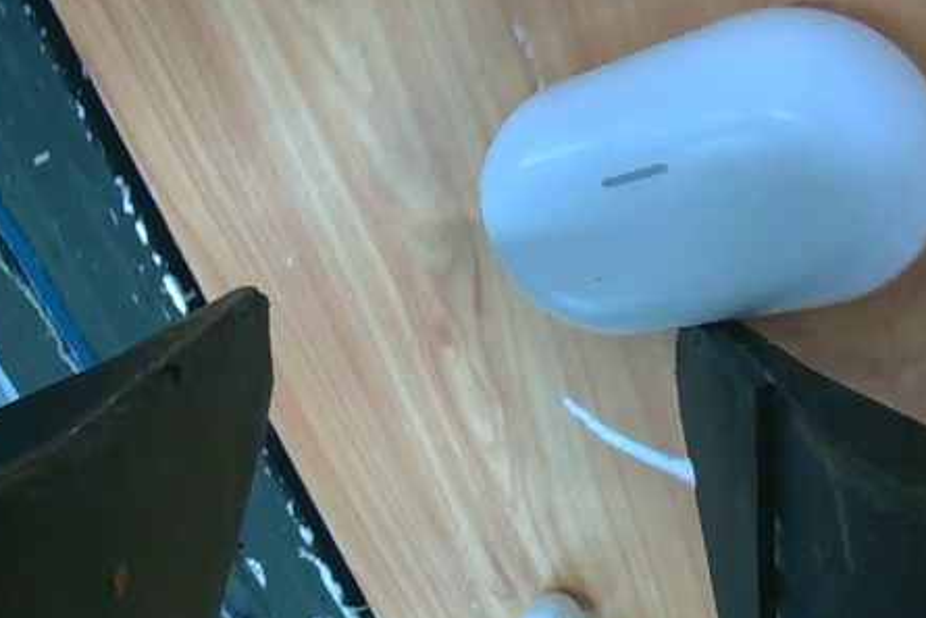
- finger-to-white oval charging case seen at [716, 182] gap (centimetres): 5.4
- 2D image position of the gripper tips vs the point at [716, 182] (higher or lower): lower
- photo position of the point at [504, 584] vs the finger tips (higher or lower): lower
